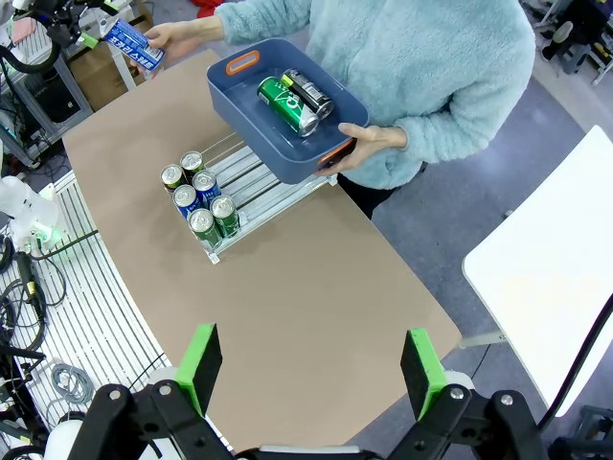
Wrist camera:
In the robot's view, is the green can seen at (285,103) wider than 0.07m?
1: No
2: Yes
1
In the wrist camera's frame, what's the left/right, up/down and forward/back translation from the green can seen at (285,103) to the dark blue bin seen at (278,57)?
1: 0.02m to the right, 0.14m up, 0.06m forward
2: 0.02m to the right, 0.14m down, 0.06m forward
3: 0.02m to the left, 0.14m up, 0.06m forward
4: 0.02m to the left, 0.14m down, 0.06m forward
3
